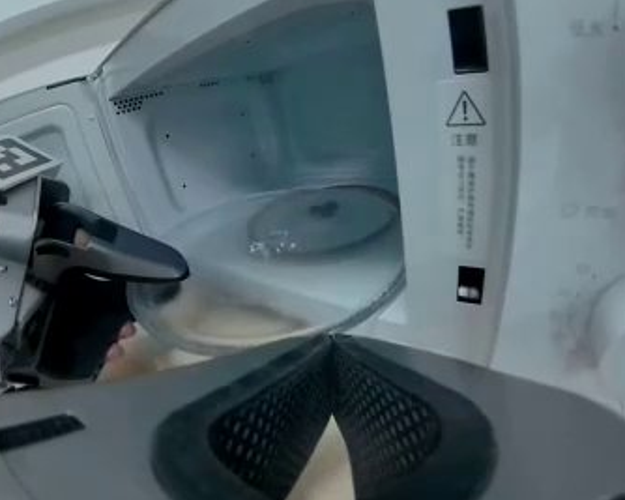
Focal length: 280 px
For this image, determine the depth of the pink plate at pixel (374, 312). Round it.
I don't see any pink plate in this image.
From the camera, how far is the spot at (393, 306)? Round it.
roughly 0.18 m
